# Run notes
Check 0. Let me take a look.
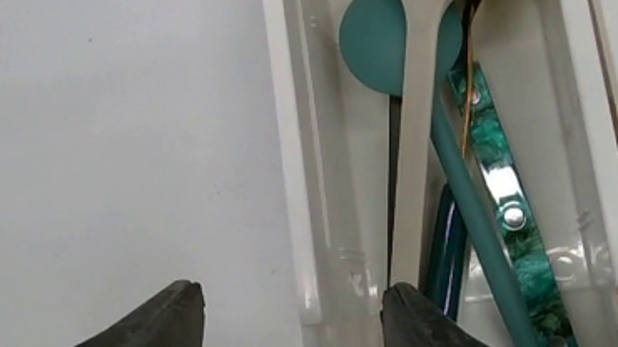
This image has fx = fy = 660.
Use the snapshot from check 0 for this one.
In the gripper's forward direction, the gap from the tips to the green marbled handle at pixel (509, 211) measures 2.5 inches.
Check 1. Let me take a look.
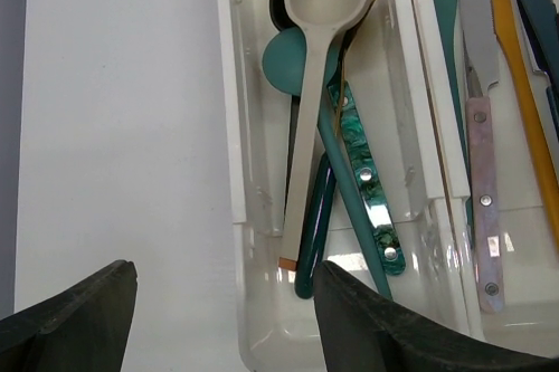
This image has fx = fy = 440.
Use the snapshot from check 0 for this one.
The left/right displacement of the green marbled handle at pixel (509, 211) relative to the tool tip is 2.9 inches to the right.
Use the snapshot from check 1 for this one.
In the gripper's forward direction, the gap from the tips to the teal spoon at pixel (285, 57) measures 5.5 inches.
